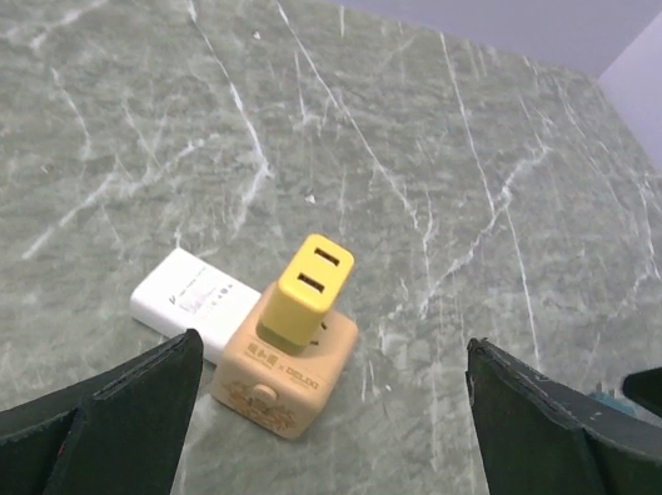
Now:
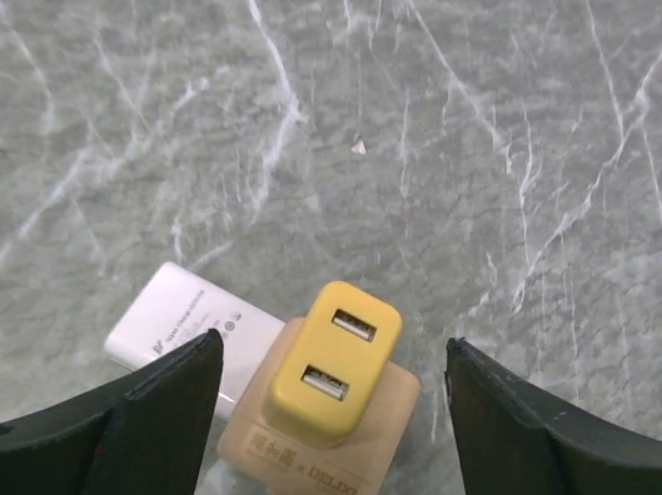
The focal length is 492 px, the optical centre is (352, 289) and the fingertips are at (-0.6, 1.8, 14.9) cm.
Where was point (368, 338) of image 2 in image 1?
[335, 266]
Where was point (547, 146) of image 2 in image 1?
[442, 215]
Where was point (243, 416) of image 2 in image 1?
[242, 334]
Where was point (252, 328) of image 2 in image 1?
[239, 295]
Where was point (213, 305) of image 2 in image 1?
[212, 276]
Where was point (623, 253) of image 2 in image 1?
[496, 289]
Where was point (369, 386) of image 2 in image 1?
[336, 289]
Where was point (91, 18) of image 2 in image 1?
[121, 90]
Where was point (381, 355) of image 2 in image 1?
[342, 276]
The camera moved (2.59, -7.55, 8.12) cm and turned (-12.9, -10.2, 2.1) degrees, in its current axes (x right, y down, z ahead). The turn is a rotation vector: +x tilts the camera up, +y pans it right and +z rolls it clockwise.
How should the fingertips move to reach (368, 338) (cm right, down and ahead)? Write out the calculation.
Same point in image 1: (335, 266)
Lens distortion: small
Corrected for the turn = (335, 266) rotated by (12.9, 10.2, -2.1) degrees = (421, 150)
Disparity in y = 150 − 338 = -188 px
Pixels from centre = 150 − 289 = -139 px
Depth = (focal length × move down − pixels from centre × move ahead) / disparity = (492 × (-7.55) − (-139) × 8.12) / (-188) = (-3714.6 − (-1128.68)) / (-188) = -2585.92 / (-188) = 13.8 cm
Right of the camera = (x − centre x) × depth / focal length = (368 − 352) × 13.8 / 492 = 0.4 cm
Down from the camera = (y − centre y) × depth / focal length = (338 − 289) × 13.8 / 492 = 1.4 cm
Offset = (right, down, depth) − fingertips = (0.4, 1.4, 13.8) − (-0.6, 1.8, 14.9) = (1.0, -0.4, -1.1) cm
Between the fingers? maybe
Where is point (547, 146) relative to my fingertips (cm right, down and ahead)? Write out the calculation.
Same point in image 1: (442, 215)
Lens distortion: small
Corrected for the turn = (442, 215) rotated by (12.9, 10.2, -2.1) degrees = (541, 83)
Disparity in y = 83 − 146 = -63 px
Pixels from centre = 83 − 289 = -206 px
Depth = (focal length × move down − pixels from centre × move ahead) / disparity = (492 × (-7.55) − (-206) × 8.12) / (-63) = (-3714.6 − (-1672.72)) / (-63) = -2041.88 / (-63) = 32.4 cm
Right of the camera ≈ 13.0 cm
Down from the camera ≈ -9.5 cm
Offset = (right, down, depth) − fingertips = (13.0, -9.5, 32.4) − (-0.6, 1.8, 14.9) = (13.6, -11.3, 17.5) cm
Between the fingers? no
